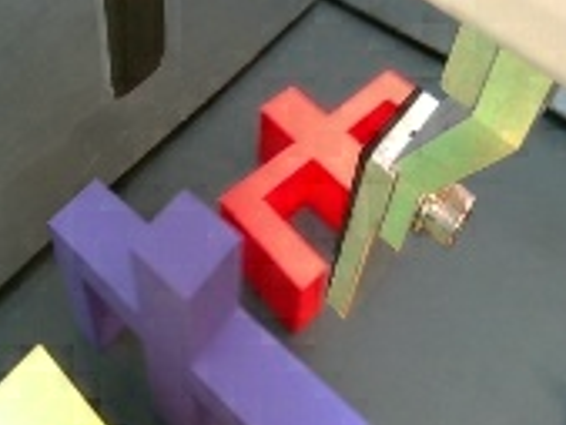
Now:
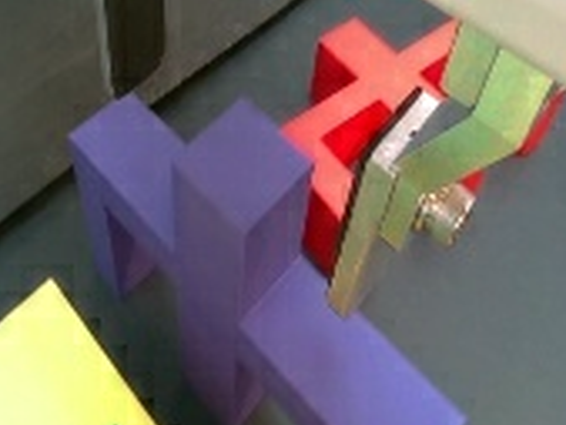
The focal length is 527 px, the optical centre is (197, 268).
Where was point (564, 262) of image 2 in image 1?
[474, 283]
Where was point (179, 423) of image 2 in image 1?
out of view
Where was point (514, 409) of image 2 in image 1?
[432, 413]
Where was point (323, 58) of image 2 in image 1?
[264, 124]
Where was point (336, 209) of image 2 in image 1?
[281, 259]
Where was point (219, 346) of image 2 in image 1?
[179, 386]
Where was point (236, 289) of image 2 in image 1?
[186, 341]
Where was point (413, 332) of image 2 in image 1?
[348, 356]
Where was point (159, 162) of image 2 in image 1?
[123, 239]
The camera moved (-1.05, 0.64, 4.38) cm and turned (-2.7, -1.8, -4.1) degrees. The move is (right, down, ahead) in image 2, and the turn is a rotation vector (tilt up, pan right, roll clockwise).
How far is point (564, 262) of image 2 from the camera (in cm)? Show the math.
Match in image 1: (474, 283)
Lens distortion: small
Corrected for the turn = (474, 283) rotated by (2.7, 1.8, 4.1) degrees = (494, 279)
Disparity in x = 494 - 564 = -70 px
Pixels from centre = 494 - 197 = 297 px
Depth = (focal length × move right - pixels from centre × move ahead) / disparity = (527 × (-1.05) - 297 × 4.38) / (-70) = (-553.35 - 1300.86) / (-70) = -1854.21 / (-70) = 26.5 cm
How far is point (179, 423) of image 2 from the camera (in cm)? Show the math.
Match in image 1: out of view, so can't triangulate
Depth by eye ≈ 22.4 cm
